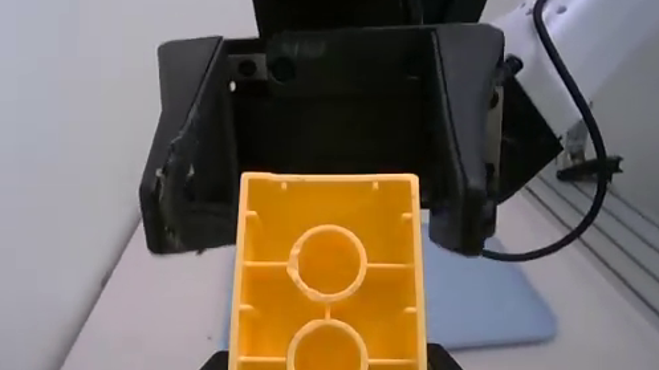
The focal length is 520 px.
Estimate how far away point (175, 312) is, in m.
0.657
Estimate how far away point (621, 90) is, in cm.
85.5
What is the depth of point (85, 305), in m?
0.676
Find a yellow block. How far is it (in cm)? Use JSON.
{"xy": [329, 364], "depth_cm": 8.5}
